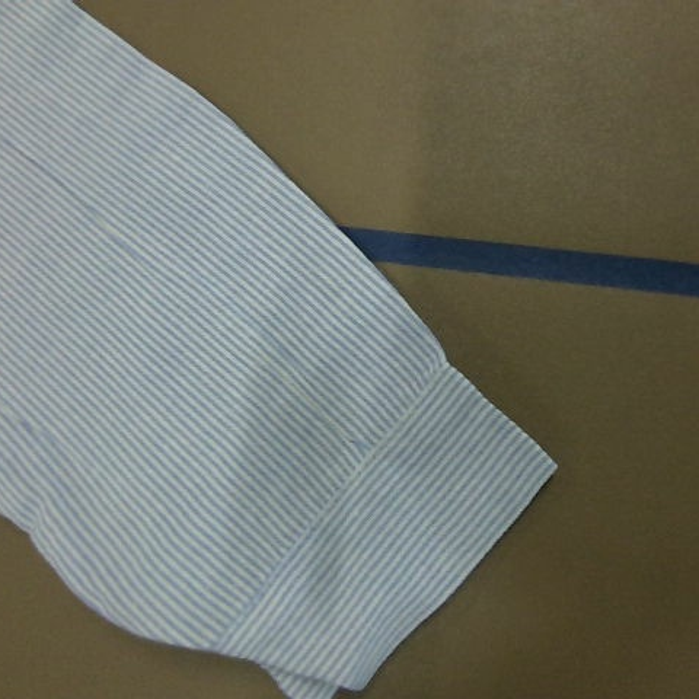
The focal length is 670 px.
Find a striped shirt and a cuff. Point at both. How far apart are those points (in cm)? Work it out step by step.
Striped shirt: pixel (220, 423), depth ≈ 20.7 cm
Cuff: pixel (456, 472), depth ≈ 19.9 cm
Gap in the image plane ≈ 7.3 cm
Depth gap = 20.7 − 19.9 = 0.8 cm
Straight-line distance = √(gap in the image plane² + depth gap²) = √(7.3² + 0.8²) = 7.3 cm
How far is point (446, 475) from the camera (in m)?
0.200
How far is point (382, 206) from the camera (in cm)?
21.1
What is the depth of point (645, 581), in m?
0.192
